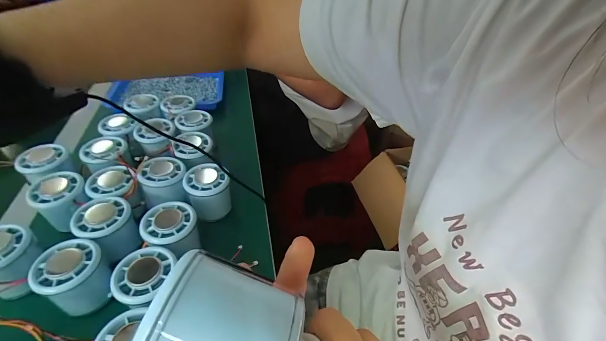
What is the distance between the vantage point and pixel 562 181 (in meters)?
0.17

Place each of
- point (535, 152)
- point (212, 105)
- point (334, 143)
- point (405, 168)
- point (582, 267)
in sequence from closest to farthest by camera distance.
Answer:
point (582, 267), point (535, 152), point (212, 105), point (405, 168), point (334, 143)

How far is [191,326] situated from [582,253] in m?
0.20

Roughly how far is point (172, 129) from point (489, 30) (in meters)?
0.42

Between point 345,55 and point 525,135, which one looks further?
point 345,55

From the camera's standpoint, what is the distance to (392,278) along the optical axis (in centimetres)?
40.8

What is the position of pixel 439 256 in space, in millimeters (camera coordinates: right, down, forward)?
(113, 71, 250)

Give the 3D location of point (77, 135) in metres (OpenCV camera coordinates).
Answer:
(-0.312, -0.049, 0.417)

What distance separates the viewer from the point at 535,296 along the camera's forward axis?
0.19 m

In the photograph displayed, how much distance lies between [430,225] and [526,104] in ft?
0.38

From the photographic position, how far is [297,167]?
817 mm

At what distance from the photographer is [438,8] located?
19.6cm

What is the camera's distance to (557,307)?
18.0 cm

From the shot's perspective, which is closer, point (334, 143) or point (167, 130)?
point (167, 130)

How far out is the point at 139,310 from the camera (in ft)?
0.84

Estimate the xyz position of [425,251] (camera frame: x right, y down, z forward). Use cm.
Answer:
(10.6, 7.0, 26.2)

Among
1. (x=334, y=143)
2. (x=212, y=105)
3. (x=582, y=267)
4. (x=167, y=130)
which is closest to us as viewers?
(x=582, y=267)

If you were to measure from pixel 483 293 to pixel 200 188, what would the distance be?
308 mm

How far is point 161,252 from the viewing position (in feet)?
0.99

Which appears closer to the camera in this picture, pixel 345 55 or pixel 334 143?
pixel 345 55

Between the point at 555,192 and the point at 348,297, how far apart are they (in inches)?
13.28

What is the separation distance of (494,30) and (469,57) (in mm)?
20

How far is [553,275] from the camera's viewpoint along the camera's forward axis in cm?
18.1
